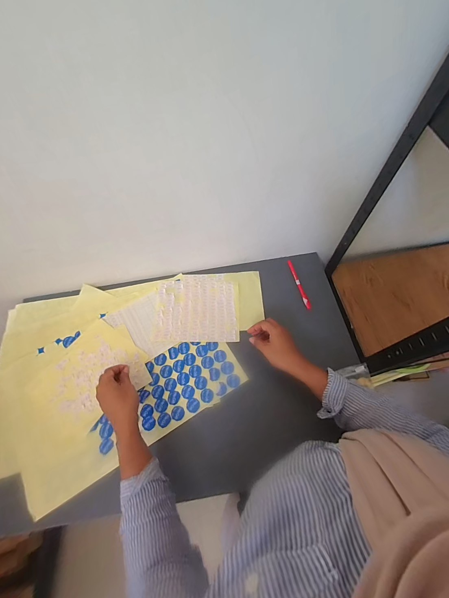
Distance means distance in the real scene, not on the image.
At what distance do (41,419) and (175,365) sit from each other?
0.30 metres

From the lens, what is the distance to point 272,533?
9.39 inches

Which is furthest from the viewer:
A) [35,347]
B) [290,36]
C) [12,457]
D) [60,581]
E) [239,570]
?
[60,581]

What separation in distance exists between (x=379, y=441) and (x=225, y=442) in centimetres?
35.6

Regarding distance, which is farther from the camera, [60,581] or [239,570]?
[60,581]

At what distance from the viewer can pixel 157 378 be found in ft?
1.89

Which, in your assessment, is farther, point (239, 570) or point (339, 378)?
point (339, 378)

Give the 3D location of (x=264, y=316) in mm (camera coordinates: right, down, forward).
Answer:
(99, 43, 629)

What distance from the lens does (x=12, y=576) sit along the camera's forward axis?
2.983 ft

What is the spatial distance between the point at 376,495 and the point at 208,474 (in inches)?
15.32

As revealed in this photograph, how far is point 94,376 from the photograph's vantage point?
22.75 inches

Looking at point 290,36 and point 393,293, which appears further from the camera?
point 393,293

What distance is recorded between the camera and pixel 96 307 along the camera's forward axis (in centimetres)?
65.8

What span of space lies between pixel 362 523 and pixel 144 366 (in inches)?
18.60

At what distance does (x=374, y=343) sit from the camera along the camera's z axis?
2.027 ft

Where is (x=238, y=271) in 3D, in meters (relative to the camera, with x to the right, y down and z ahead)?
(0.037, -0.074, 0.708)

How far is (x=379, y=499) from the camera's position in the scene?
0.764 feet

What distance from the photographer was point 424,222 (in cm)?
63.2

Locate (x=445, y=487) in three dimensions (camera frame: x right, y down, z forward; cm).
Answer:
(19.3, 16.4, 22.5)

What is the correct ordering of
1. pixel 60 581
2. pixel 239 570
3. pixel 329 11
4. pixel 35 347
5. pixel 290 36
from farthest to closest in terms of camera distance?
pixel 60 581, pixel 35 347, pixel 290 36, pixel 329 11, pixel 239 570

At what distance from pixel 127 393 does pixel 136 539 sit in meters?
0.21

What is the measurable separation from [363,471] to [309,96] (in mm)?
580

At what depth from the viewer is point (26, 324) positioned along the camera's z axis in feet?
2.14
